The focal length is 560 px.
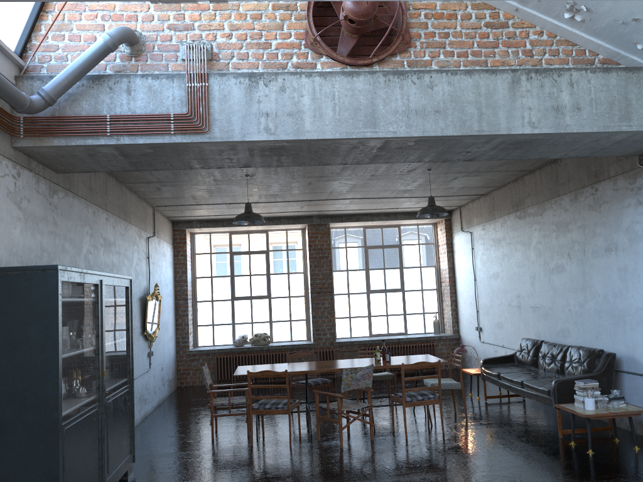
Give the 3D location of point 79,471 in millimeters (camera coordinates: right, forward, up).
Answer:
(-2073, 4768, -1976)

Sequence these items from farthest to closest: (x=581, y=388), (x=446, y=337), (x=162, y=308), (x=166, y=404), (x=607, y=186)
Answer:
(x=446, y=337) > (x=162, y=308) > (x=166, y=404) > (x=607, y=186) > (x=581, y=388)

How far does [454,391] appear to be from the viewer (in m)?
10.6

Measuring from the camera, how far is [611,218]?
7.39 m

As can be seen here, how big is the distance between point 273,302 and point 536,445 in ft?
27.4

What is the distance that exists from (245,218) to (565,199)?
4.89 m

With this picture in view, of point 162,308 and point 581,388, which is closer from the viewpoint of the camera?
point 581,388

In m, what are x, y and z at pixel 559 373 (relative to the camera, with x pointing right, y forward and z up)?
(3.47, 8.12, -1.93)

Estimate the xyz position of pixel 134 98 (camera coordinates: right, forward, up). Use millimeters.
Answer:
(-1736, 5174, 1327)

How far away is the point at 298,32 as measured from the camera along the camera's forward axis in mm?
5489

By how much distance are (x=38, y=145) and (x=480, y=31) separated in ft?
14.5

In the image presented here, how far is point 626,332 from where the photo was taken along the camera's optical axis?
717 cm

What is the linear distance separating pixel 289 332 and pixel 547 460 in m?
8.59

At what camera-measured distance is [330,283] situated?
44.4ft

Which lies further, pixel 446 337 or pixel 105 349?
pixel 446 337

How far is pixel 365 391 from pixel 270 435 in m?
3.51

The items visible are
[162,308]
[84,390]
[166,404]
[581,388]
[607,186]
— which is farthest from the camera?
[162,308]

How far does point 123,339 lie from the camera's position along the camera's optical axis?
6407 mm

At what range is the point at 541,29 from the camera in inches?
225

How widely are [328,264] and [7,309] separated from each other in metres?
9.56

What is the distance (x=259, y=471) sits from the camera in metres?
6.31

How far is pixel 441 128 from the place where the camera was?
5404 millimetres

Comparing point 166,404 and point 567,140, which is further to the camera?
point 166,404
